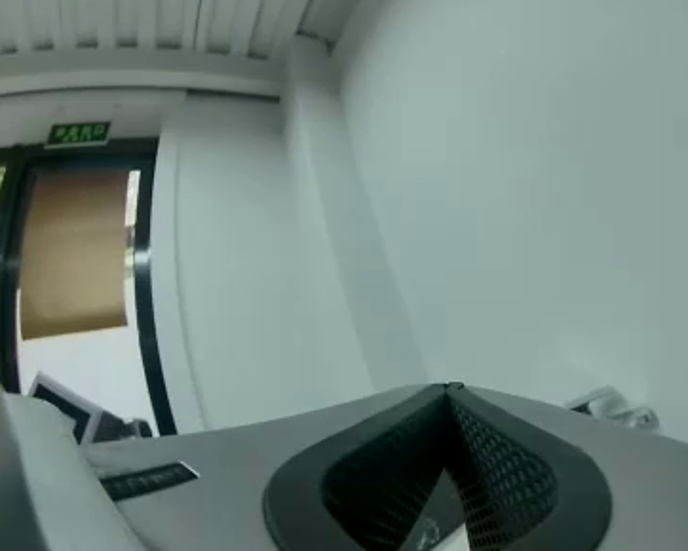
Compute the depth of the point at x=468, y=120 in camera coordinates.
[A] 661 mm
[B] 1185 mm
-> [A]
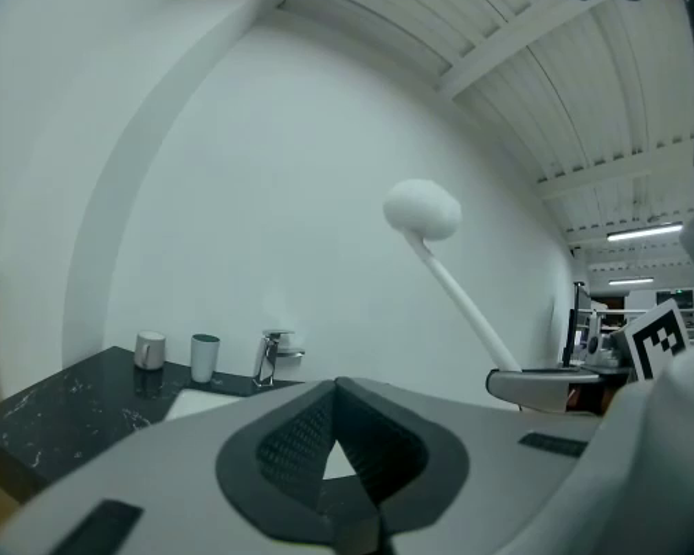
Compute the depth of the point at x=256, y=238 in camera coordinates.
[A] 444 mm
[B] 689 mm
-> [B]
